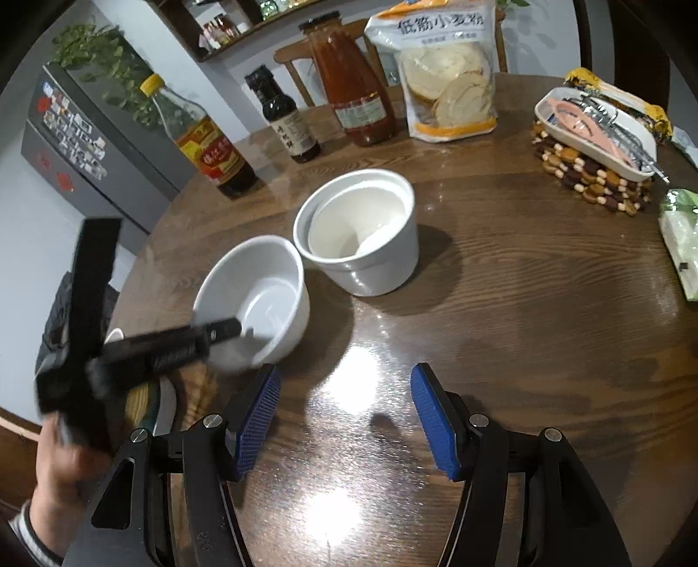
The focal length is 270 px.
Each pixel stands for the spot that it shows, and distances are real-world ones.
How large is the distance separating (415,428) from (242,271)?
0.638 feet

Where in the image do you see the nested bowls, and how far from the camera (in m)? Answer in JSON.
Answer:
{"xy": [362, 236], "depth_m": 0.225}

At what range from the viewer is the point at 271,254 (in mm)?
226

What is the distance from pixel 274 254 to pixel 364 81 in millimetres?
221

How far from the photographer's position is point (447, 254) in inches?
7.88

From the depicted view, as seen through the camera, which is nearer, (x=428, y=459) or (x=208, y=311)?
(x=428, y=459)

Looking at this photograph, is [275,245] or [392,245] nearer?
[392,245]

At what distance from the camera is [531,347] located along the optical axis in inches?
5.71

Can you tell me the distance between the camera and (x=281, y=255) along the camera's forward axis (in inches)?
8.65

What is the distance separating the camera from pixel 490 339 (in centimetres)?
16.0

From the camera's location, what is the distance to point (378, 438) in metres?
0.159

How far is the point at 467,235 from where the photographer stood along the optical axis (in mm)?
200

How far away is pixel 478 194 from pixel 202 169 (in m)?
0.360

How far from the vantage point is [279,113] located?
276 mm

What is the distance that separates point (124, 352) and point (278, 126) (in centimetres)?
31.7

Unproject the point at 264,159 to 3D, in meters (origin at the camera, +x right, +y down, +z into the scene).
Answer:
(-0.145, -0.245, 0.412)

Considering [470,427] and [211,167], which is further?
[211,167]

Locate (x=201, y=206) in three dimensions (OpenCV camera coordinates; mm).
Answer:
(-274, -174, 433)
